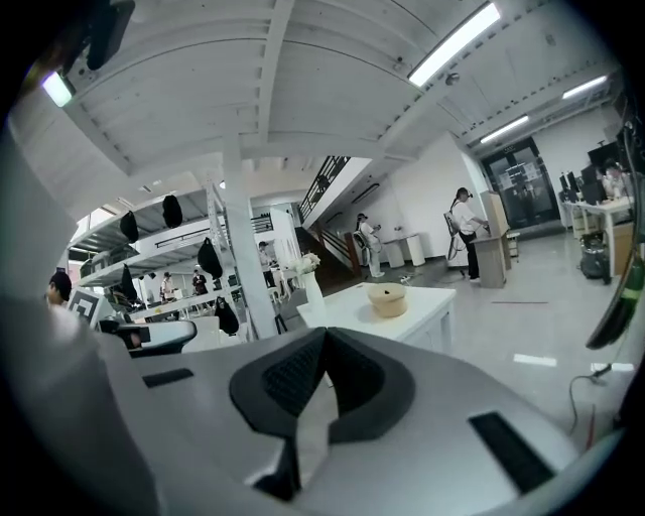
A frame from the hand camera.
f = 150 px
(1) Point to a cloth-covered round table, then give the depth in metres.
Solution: I can't see the cloth-covered round table here.
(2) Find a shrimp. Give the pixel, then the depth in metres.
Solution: This photo doesn't show any shrimp.
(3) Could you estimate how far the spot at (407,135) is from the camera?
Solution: Measured from the camera, the spot at (407,135) is 2.21 m away.
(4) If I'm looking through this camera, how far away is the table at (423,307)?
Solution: The distance from the camera to the table at (423,307) is 0.53 m.
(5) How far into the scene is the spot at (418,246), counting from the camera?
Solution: In camera coordinates, the spot at (418,246) has a depth of 3.19 m.
